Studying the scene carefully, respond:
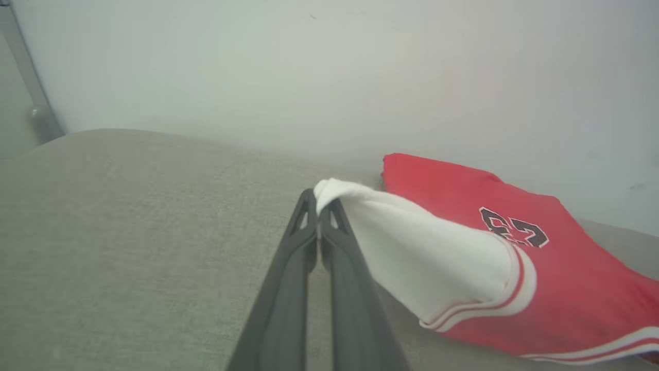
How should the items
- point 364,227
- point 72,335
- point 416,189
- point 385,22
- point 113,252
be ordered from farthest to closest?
point 385,22 > point 416,189 > point 113,252 > point 72,335 > point 364,227

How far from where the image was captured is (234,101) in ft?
1.682

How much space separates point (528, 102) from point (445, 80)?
168 millimetres

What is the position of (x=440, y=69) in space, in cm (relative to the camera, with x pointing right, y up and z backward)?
(20.2, 19.3, -44.4)

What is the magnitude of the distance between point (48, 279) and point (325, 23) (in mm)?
461

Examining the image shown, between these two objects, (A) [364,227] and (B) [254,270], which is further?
(B) [254,270]

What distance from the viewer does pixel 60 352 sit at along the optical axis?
136 millimetres

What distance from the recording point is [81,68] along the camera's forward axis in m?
0.501

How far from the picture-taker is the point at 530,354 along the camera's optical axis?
18.7 centimetres

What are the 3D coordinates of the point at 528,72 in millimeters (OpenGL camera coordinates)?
(358, 186, -433)

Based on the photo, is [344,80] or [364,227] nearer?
[364,227]

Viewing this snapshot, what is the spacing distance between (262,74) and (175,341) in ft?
1.447

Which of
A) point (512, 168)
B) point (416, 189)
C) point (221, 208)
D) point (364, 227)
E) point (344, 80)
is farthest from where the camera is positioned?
point (512, 168)

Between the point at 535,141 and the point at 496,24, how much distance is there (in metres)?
0.252

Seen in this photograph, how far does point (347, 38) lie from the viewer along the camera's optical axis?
1.412 feet

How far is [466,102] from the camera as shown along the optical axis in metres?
0.472

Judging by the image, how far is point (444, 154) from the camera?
0.535 metres

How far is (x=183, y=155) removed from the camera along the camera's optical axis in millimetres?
325

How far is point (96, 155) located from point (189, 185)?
131mm

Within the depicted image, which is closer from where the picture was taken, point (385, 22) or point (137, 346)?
point (137, 346)

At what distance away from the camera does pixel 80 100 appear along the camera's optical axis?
0.544 m

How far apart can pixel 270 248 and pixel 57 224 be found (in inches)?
7.14

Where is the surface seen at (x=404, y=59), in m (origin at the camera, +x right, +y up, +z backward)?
(0.137, 0.208, -0.441)
